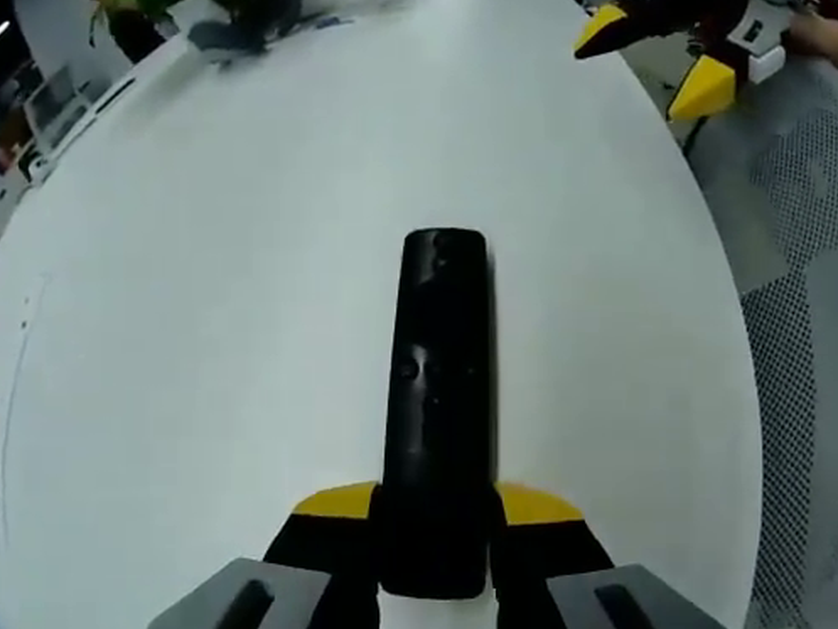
The long black remote control is roughly thirty-seven millimetres across.
The long black remote control sits one hundred fifteen millimetres from the camera.
The white table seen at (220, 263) and the long black remote control seen at (439, 397) sit about one hundred fifty millimetres from each other.
